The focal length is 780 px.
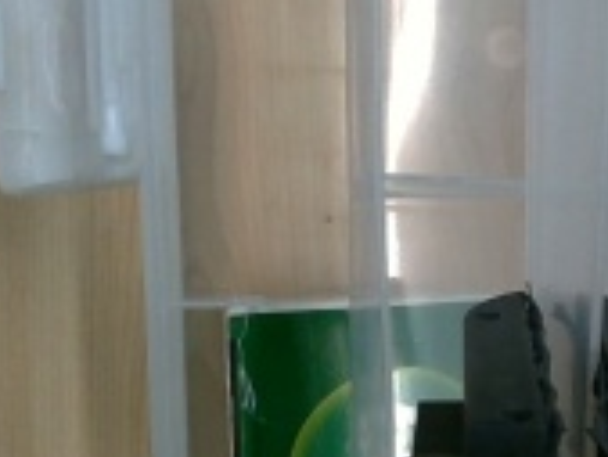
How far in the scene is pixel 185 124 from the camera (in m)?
0.27

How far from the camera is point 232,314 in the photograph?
184 millimetres

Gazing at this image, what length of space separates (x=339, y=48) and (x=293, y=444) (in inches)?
5.67

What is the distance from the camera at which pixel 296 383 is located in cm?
18.5

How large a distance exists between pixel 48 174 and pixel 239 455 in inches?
2.98

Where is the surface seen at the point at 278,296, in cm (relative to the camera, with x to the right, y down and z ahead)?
(-0.7, 2.3, 26.8)

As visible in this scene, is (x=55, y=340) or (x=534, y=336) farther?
(x=55, y=340)

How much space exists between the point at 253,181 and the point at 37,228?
2.55 inches

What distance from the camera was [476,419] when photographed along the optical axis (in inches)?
3.03

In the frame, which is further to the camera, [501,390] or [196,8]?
[196,8]

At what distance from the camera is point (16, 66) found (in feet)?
0.66

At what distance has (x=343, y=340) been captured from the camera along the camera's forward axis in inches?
7.41

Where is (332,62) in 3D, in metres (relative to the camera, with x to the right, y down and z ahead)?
(0.011, -0.055, 0.274)

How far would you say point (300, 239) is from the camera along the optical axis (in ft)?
0.89

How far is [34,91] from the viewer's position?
200mm

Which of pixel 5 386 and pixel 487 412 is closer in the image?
pixel 487 412

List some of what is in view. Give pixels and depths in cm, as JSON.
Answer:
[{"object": "green packet", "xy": [289, 455], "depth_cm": 18.4}]
